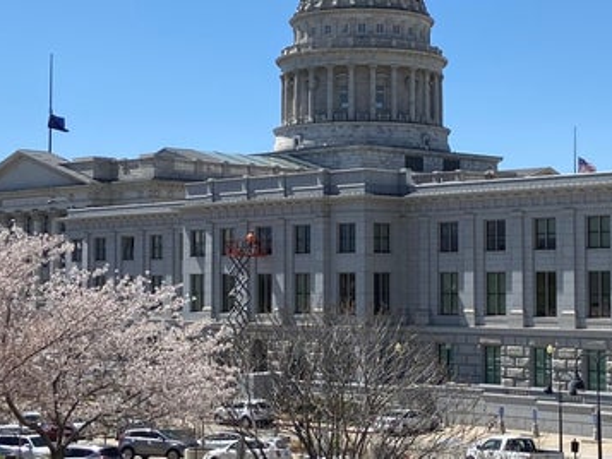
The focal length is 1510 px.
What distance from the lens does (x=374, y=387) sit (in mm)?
44329

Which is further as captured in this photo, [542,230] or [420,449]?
[542,230]

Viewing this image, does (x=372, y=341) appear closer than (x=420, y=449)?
No

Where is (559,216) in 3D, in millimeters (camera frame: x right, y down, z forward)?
(12055, -611, 71537)

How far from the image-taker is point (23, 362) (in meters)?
38.7

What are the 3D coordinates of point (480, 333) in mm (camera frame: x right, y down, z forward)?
(8728, 5179, 75313)

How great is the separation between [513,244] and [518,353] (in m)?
5.36

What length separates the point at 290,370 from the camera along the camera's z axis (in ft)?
170

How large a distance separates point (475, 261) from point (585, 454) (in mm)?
17042

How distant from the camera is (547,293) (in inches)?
2859

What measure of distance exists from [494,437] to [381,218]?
79.1 ft

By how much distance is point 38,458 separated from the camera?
58.0 m

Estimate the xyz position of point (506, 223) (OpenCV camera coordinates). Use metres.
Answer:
(9.85, -0.29, 74.07)

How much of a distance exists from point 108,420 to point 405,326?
3867cm

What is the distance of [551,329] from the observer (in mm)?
71866

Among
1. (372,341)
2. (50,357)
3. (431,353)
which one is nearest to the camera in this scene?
(50,357)

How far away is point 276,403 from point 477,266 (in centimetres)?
2786

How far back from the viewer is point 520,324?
73.5 m

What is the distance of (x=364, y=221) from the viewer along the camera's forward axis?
78.9 meters

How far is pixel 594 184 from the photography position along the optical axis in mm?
69480

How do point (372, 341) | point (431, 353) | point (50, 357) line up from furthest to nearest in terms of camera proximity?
point (431, 353) > point (372, 341) > point (50, 357)

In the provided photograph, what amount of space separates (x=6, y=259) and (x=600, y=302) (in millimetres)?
36643

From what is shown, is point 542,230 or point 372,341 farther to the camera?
point 542,230
